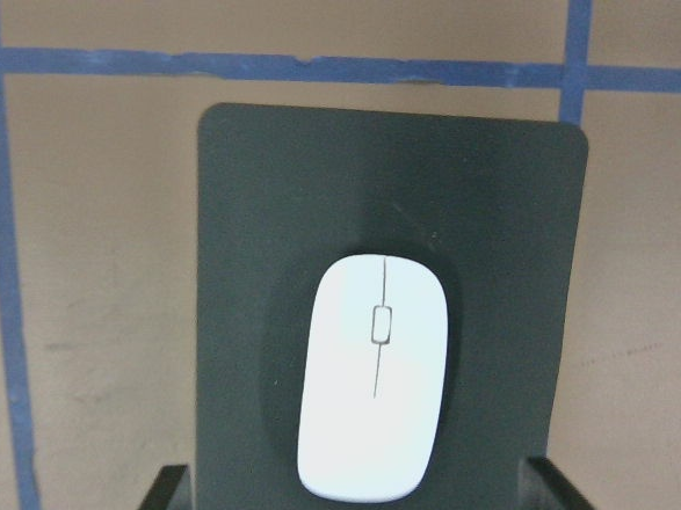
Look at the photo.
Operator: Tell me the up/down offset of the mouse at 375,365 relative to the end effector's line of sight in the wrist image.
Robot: Up by 2 cm.
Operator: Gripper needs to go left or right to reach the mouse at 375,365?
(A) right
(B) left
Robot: (A)
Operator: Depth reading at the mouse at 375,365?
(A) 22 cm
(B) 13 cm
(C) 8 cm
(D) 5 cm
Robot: (A)
